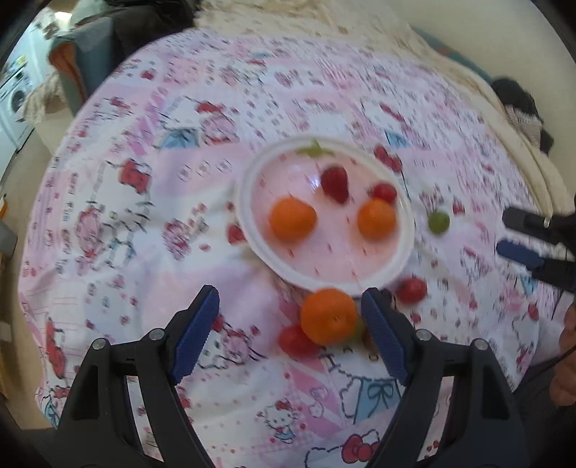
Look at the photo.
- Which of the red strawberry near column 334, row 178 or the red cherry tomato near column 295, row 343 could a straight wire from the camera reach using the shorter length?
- the red cherry tomato
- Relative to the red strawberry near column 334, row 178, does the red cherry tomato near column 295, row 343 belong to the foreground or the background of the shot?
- the foreground
